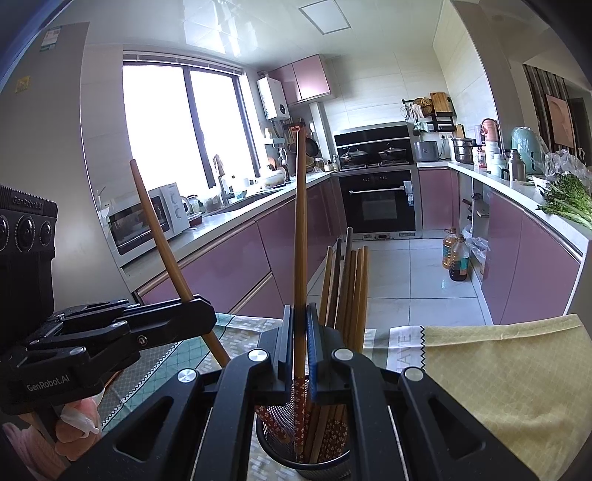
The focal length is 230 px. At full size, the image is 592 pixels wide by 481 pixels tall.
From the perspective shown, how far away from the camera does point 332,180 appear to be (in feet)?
7.386

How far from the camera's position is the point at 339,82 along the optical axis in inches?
84.13

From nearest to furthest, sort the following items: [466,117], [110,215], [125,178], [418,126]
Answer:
[110,215], [125,178], [466,117], [418,126]

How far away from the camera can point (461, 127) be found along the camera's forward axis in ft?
5.385

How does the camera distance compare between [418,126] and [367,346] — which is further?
[418,126]

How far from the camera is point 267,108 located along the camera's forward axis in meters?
2.084

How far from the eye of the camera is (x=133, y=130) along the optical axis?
3.343 feet

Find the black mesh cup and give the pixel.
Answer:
(302, 457)

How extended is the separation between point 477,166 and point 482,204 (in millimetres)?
381

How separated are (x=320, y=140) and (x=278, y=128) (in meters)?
0.567

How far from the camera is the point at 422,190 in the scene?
6.244 ft

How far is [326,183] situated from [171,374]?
2.196m

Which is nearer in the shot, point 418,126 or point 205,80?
point 205,80

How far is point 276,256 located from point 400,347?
3.631ft

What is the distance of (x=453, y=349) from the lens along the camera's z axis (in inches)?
9.05

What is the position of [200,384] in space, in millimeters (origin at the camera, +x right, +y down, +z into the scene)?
(-33, 44, 64)

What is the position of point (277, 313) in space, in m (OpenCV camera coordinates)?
(-0.117, 0.341, 1.323)

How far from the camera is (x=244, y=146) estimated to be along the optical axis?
2.129m
